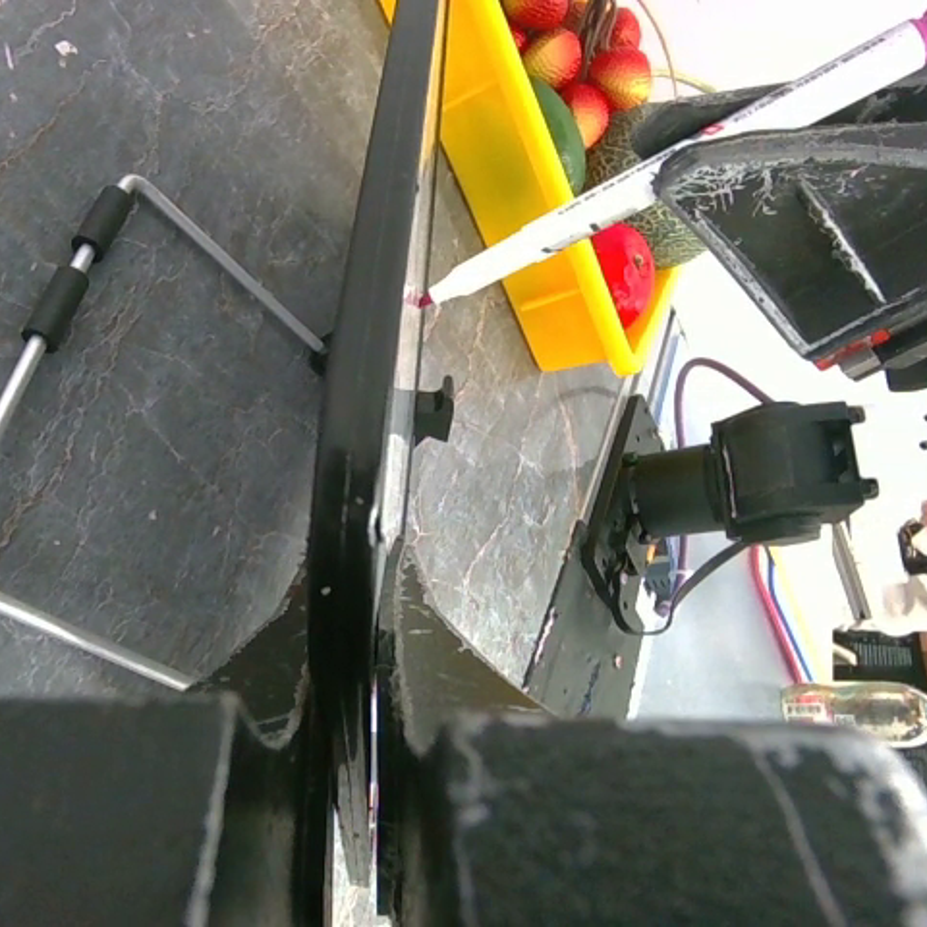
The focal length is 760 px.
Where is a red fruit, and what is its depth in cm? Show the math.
Position in the image: (553, 56)
Opposite edges: (531, 42), (577, 67)
Apparent size = sqrt((577 - 531)^2 + (67 - 42)^2) = 52 px
Actual size ≈ 3.2 cm
Depth = focal length * actual size / apparent size = 760 * 3.2 / 52 = 46.8 cm
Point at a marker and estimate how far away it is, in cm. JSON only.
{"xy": [891, 56], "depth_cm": 16.1}
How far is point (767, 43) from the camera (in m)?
0.60
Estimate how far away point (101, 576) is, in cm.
22.4
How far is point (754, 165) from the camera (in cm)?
17.1
